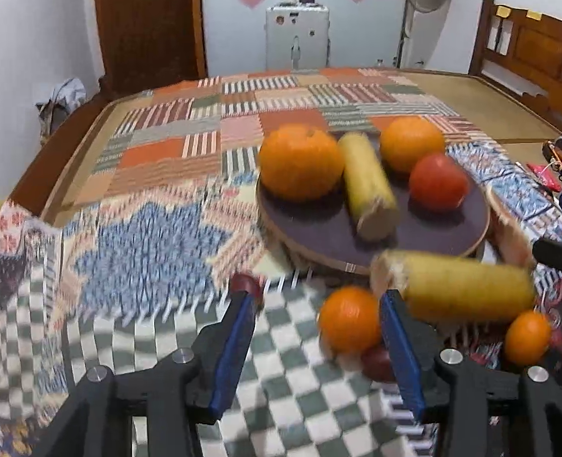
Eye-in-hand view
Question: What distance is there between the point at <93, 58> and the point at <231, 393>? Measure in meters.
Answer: 2.934

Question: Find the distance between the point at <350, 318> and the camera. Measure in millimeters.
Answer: 147

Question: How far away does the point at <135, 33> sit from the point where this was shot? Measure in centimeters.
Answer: 194.7

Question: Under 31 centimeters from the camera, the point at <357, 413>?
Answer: yes

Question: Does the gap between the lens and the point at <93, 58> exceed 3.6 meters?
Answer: no

